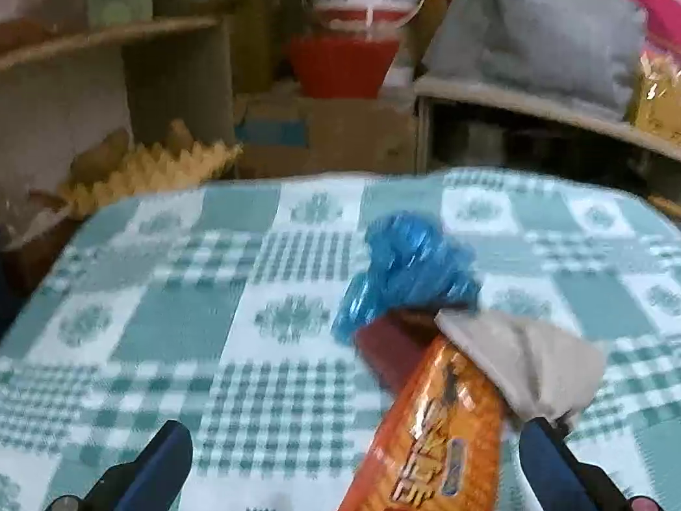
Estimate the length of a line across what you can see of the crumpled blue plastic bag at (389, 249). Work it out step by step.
Actual size ≈ 4.4 cm
Opposite edges: (379, 216), (407, 307)
Size in the image = √((407 - 379)² + (307 - 216)²) = 95 px
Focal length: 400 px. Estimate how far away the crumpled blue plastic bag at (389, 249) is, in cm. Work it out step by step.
Depth = focal length × actual size / size in the image = 400 × 4.4 / 95 = 18.5 cm
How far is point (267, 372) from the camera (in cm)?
22.1
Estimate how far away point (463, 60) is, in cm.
78.3
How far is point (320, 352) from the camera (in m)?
0.234
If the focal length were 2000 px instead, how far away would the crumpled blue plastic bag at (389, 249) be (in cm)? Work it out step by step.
Depth = focal length × actual size / size in the image = 2000 × 4.4 / 95 = 92.6 cm
